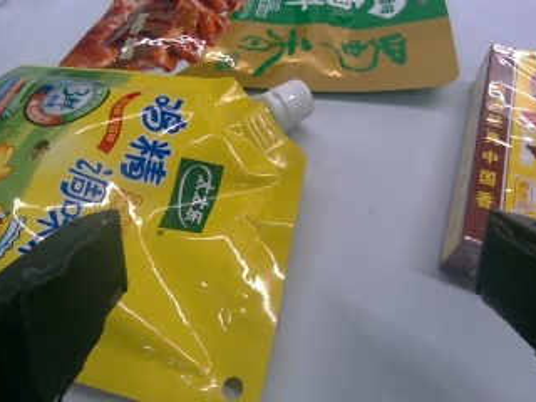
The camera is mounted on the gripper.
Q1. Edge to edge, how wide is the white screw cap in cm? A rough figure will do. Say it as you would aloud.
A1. two centimetres

